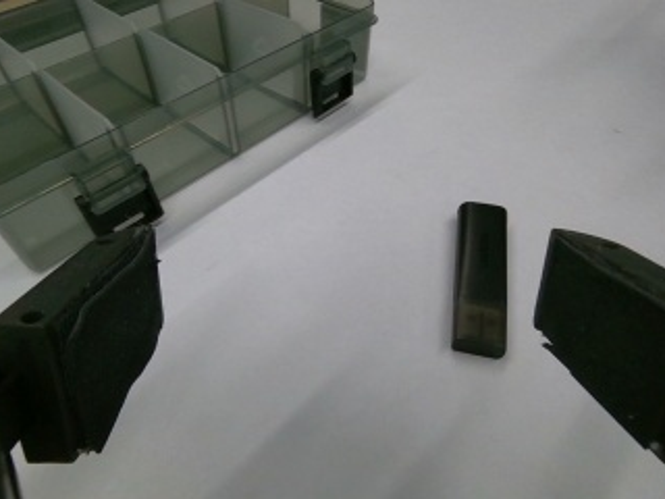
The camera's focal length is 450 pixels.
Depth to point [422, 265], please. [cm] Tell me briefly. 16.9 centimeters from the camera.
camera to the small black stick at [483, 281] distance pls
[cm] Tell me briefly. Estimated at 15.3 centimeters.
Estimate how far from the lens point [422, 102] is. [cm] Tell me briefly. The camera is 24.1 centimeters from point [422, 102].
Give me the depth of point [177, 184]. [cm] Tell me briefly. The depth is 19.0 centimeters.
Is it point [350, 55] or point [429, 427] that's farther from the camera? Tell me briefly. Looks like point [350, 55].
